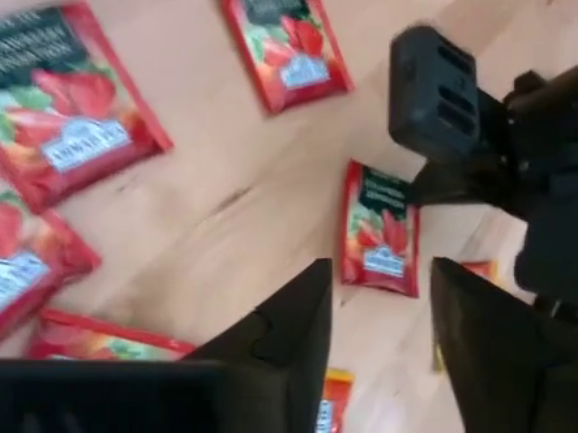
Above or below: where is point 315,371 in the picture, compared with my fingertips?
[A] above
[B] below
[B]
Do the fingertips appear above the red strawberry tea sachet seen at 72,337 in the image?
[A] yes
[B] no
[A]
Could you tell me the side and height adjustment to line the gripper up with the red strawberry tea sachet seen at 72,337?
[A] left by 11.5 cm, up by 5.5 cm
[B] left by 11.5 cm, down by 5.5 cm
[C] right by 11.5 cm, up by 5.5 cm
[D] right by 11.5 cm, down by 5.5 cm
[B]
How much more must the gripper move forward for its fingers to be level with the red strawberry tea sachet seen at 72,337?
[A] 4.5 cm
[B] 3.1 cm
[A]
